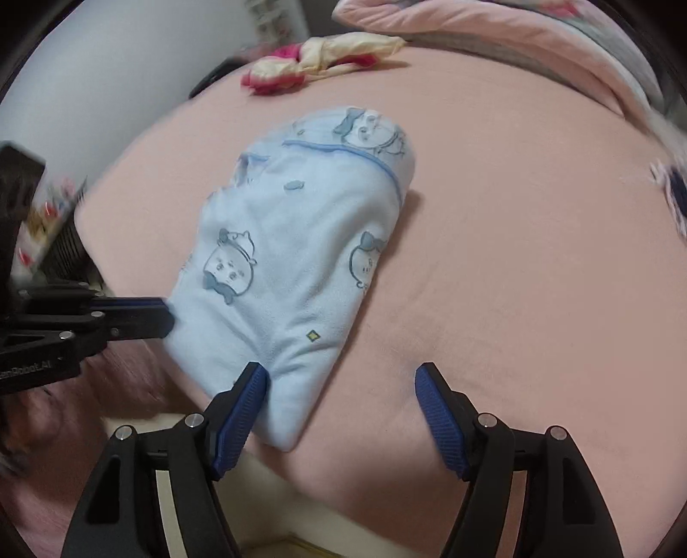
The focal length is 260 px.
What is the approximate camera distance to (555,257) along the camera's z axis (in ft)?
0.409

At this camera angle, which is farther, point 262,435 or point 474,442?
point 262,435

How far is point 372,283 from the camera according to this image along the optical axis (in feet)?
0.465

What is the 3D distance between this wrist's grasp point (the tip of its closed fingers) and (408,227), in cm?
9.2

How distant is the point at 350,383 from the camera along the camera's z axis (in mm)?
117

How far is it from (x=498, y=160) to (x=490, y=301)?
0.148 m

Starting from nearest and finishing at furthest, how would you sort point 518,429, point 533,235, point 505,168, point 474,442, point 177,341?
point 474,442 < point 518,429 < point 177,341 < point 533,235 < point 505,168

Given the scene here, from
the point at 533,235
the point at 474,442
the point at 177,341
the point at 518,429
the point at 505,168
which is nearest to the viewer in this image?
the point at 474,442

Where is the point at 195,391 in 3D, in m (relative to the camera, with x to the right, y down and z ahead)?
(-0.082, 0.055, 0.122)

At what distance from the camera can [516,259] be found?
0.131 metres

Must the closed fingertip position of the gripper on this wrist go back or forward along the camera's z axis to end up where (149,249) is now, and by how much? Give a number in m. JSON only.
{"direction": "forward", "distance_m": 0.078}

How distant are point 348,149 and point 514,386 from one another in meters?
0.136

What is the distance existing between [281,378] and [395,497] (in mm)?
73

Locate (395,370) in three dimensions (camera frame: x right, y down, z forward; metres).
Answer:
(0.024, 0.035, 0.116)

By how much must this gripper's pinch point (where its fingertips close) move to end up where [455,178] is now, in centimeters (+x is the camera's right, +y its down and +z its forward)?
(8.5, -12.4, 4.7)

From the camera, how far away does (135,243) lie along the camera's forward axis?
0.223 metres

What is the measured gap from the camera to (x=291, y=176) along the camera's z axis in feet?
0.375

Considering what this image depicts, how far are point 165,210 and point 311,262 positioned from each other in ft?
0.786

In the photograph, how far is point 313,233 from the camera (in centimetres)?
10.7

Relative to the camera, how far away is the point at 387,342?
12.4 cm

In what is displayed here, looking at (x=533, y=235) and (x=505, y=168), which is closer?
(x=533, y=235)

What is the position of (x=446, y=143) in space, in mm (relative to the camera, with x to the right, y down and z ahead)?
(96, -140, 205)

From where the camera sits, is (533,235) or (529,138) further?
(529,138)

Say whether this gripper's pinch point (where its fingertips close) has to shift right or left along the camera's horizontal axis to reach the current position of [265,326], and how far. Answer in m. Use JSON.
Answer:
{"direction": "left", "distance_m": 0.034}

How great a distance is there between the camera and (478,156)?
0.187 m

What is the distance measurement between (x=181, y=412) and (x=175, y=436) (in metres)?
0.084

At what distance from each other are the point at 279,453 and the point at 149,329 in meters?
0.087
